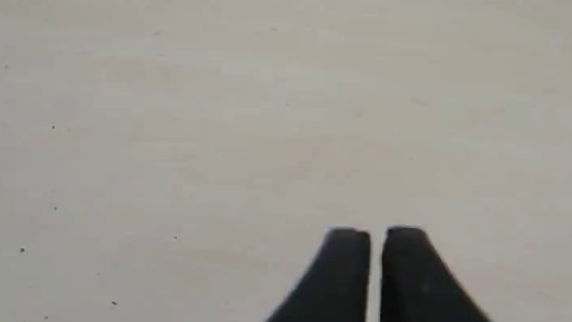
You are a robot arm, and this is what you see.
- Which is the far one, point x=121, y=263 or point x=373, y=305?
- Point x=121, y=263.
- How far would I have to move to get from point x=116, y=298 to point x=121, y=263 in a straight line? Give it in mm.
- Approx. 20 millimeters.
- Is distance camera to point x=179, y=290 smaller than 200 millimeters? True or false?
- False.
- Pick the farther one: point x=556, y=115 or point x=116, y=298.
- Point x=556, y=115.
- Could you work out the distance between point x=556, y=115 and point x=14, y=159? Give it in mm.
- Approx. 339 millimeters.
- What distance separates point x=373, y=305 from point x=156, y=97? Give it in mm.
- Approx. 359 millimeters.
